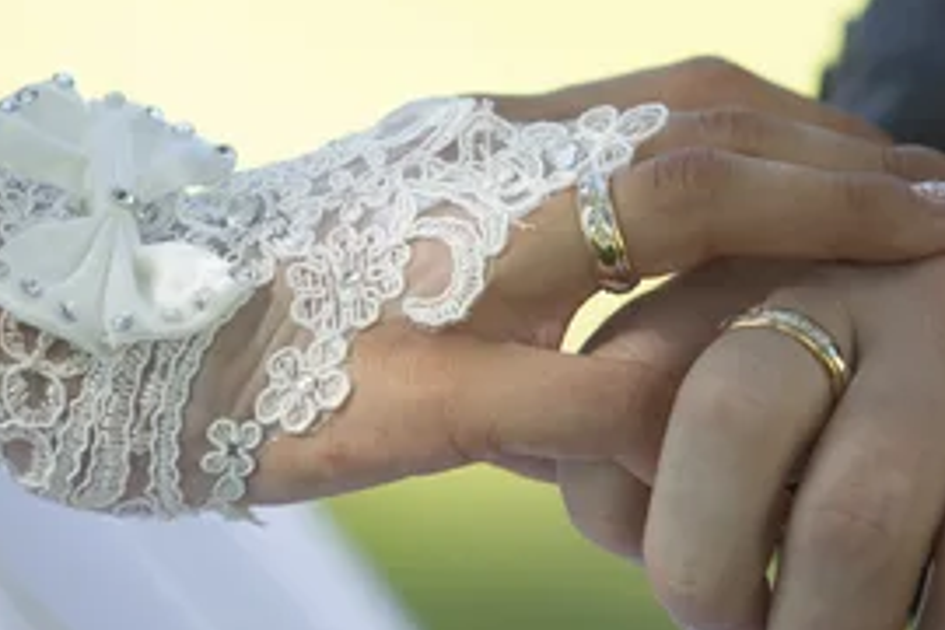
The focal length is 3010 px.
**Question:** What depth does the camera see the ribbon bow at?
**Answer:** 18.8 in

**Question:** Depth reading at pixel column 498, row 138?
**Answer:** 19.1 in

**Question:** If you measured straight from pixel column 785, row 369 to the ribbon bow located at column 106, row 222 with a ruler, what would you get?
**Answer:** 4.3 in

**Question:** What's the range from the camera to pixel column 785, row 369?
**Answer:** 18.3 in

